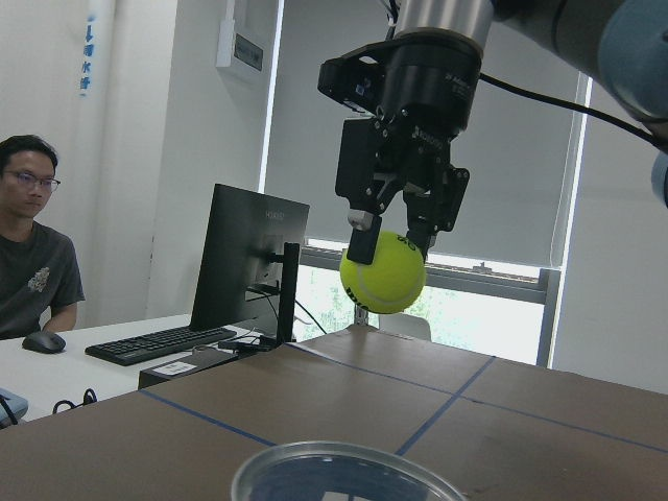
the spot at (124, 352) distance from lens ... 119.1 cm
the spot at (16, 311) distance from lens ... 157.6 cm
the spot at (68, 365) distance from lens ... 109.4 cm
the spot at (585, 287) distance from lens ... 227.0 cm
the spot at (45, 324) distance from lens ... 171.4 cm
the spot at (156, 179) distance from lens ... 227.5 cm
